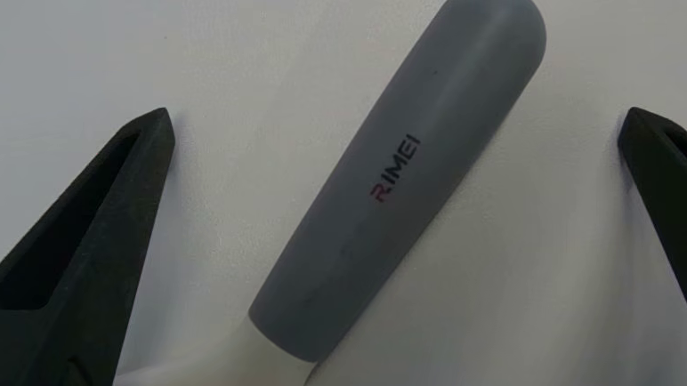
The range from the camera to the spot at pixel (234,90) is 5.5 in.
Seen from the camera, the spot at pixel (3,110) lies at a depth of 5.6 in.
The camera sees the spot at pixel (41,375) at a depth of 2.7 in.
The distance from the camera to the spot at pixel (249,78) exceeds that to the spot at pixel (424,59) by 0.9 in.
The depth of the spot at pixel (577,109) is 5.3 in.
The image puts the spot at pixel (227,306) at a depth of 5.3 in.
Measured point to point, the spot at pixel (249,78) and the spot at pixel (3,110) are 2.4 in apart.
